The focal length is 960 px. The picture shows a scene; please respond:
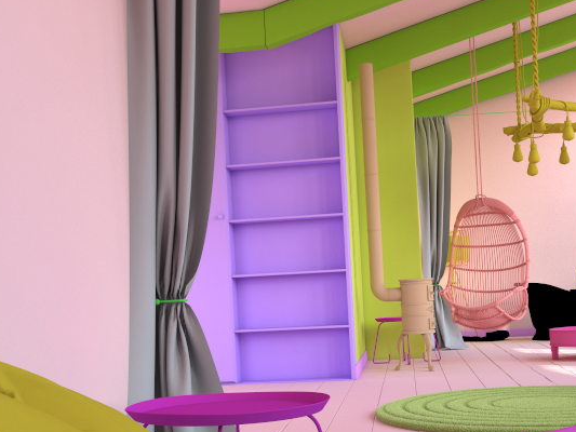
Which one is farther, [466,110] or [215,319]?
[466,110]

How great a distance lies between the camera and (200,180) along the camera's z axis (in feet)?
12.0

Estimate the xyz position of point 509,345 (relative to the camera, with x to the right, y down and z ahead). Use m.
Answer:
(2.64, 1.54, 11.46)

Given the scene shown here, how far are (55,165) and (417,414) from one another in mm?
3165

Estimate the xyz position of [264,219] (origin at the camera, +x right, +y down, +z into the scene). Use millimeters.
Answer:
(-203, 34, 8161)

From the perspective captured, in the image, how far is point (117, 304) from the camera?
10.7 ft

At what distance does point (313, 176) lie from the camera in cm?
837

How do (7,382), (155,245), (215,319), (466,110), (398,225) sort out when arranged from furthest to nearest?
(466,110) > (398,225) > (215,319) > (155,245) > (7,382)

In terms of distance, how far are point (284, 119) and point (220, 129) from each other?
586 mm

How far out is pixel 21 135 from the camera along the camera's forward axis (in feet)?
8.30

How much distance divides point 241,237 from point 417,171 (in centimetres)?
380

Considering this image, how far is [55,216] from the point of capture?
2.74 metres

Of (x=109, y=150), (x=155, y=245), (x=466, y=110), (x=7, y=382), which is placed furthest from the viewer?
(x=466, y=110)

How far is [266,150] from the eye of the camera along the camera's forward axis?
8.43 meters

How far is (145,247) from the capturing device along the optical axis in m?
3.47

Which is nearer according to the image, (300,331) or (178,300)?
(178,300)

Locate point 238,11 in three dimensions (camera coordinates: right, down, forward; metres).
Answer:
(-0.38, -1.56, 7.47)

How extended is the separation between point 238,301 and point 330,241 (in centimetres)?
96

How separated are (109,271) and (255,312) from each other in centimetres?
519

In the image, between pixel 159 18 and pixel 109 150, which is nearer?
pixel 109 150

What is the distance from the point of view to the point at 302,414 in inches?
101

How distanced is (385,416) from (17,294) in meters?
3.32

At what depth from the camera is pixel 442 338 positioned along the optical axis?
1117 centimetres
